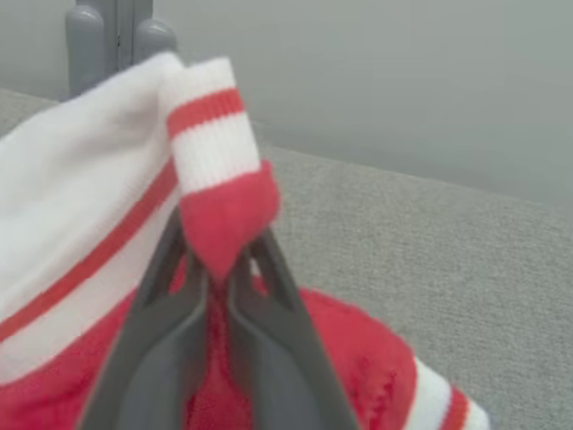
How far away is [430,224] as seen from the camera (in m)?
0.304

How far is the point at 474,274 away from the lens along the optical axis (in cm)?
28.9

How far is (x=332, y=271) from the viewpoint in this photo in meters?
0.267

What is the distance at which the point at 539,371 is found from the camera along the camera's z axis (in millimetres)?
262

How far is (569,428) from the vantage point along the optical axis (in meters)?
0.249

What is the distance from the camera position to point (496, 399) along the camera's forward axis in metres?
0.248

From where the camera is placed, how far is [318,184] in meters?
0.304
